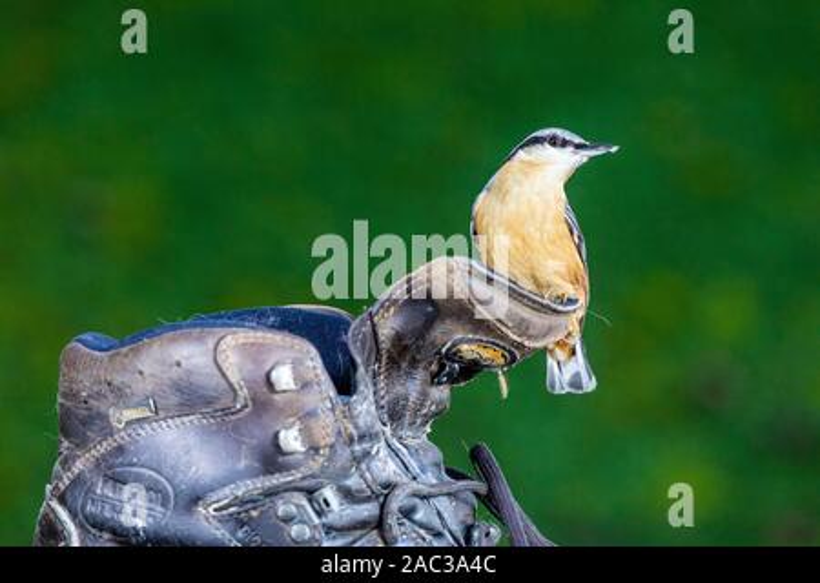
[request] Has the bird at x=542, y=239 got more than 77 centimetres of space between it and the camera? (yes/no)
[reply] yes
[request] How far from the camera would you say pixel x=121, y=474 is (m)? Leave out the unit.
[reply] 1.334
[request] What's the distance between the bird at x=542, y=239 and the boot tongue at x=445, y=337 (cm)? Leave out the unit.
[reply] 16.9
